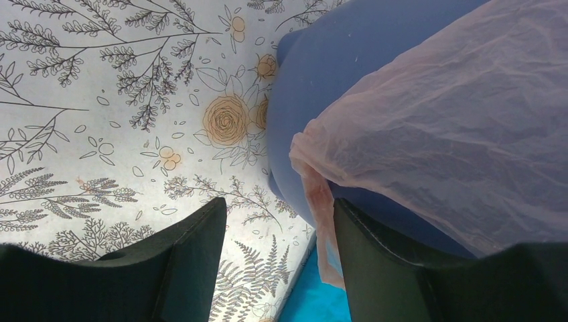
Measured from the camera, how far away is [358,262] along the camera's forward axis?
103mm

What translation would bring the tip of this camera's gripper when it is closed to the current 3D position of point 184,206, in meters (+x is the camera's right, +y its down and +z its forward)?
(-0.075, 0.014, 0.071)

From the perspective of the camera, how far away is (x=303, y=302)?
314mm

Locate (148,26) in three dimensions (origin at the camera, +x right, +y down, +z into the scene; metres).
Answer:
(-0.085, -0.085, 0.176)

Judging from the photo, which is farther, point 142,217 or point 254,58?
point 254,58

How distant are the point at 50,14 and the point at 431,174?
0.645ft

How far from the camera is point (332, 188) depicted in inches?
5.48

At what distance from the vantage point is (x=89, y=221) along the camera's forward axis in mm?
182

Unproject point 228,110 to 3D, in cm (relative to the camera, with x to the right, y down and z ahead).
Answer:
(-4.5, -4.2, 22.4)

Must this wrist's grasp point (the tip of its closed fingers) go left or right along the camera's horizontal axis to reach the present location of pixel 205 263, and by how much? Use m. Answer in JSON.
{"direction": "left", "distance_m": 0.028}

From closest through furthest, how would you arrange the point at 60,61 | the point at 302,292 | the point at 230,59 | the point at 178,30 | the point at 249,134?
1. the point at 60,61
2. the point at 178,30
3. the point at 230,59
4. the point at 249,134
5. the point at 302,292

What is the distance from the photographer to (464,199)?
0.096 m

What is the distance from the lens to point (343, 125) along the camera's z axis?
4.70 inches

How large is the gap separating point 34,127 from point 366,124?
17.3cm

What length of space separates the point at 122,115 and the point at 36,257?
0.161 metres

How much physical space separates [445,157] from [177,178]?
6.93 inches

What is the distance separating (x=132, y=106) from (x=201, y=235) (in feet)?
0.394

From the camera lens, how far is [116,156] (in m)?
0.183

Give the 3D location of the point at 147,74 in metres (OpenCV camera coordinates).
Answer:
(-0.088, -0.057, 0.183)

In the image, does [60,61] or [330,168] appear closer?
[330,168]

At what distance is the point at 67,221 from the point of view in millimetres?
175

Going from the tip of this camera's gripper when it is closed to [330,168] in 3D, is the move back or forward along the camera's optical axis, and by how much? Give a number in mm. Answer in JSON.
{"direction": "back", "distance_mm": 26}

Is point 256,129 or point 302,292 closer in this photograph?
point 256,129

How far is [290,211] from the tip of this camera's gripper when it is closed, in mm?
148

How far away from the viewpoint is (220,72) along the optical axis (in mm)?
212

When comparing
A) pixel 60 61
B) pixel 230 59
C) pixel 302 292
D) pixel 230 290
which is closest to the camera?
pixel 60 61

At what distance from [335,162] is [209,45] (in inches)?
5.42
